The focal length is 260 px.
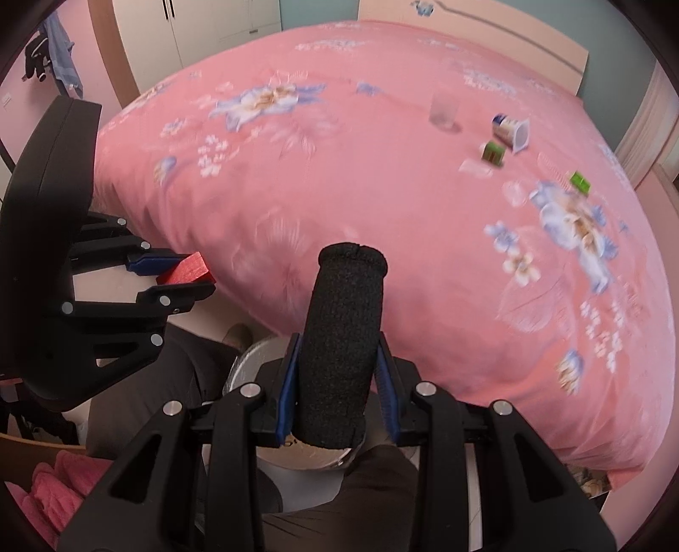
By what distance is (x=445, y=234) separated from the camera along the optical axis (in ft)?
0.821

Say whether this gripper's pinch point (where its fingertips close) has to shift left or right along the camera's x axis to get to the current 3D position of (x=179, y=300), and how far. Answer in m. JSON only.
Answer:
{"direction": "left", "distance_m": 0.101}

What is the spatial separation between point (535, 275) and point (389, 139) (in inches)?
10.51

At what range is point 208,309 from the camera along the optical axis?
29.84 inches

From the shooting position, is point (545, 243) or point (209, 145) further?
point (209, 145)

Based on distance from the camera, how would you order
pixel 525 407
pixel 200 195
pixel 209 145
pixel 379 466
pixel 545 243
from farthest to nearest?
pixel 379 466 → pixel 209 145 → pixel 200 195 → pixel 545 243 → pixel 525 407

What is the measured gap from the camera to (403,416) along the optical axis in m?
0.065

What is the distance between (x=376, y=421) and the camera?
2.084 feet

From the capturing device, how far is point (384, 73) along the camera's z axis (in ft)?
1.634

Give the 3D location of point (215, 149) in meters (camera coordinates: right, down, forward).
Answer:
(-0.186, -0.198, 0.334)

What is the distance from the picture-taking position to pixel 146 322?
112 mm

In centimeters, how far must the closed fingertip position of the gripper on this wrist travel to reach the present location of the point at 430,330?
12.9

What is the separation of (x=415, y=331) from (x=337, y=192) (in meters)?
0.166

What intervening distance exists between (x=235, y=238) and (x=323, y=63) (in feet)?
1.986

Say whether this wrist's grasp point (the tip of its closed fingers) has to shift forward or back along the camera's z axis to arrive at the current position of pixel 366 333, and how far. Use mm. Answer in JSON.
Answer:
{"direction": "back", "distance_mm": 45}

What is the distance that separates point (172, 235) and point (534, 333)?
1.530ft

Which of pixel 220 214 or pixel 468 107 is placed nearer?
pixel 220 214

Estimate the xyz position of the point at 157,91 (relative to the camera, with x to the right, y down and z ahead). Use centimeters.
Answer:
(-61.3, -63.5, 55.2)

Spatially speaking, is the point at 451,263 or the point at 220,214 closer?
the point at 451,263

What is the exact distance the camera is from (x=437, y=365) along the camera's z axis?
0.753 feet

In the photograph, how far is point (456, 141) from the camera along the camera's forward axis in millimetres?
350

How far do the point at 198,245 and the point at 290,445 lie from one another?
1.369 ft

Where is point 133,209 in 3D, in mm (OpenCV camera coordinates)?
(-352, -118, 340)

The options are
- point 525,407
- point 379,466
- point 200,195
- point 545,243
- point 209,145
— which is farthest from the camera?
point 379,466

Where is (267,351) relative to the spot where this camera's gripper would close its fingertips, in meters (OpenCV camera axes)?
(-0.130, 0.101, 0.335)

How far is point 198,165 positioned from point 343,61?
548mm

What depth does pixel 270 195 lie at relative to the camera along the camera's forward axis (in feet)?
0.906
